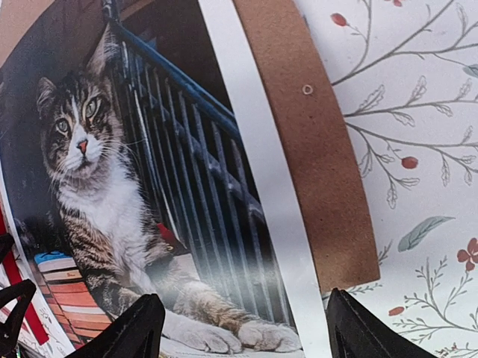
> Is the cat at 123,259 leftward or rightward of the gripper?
Left!
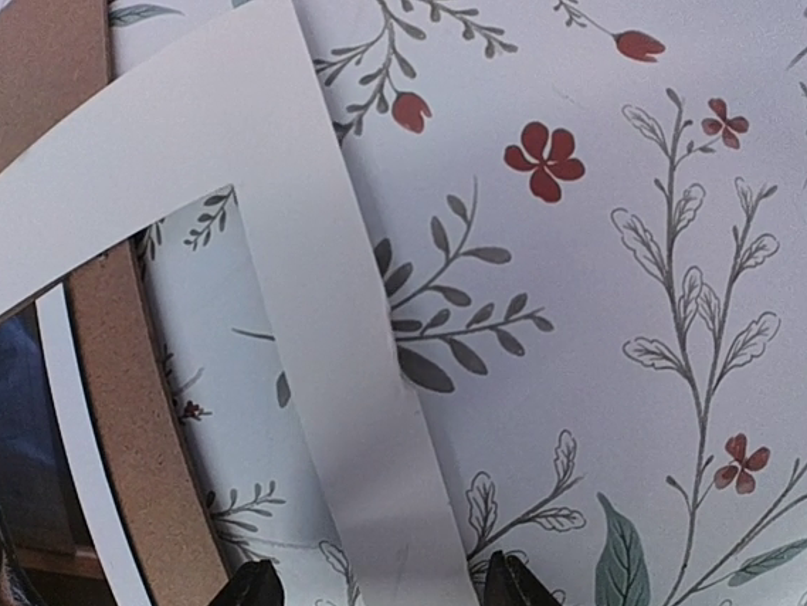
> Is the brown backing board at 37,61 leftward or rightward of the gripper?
Left!
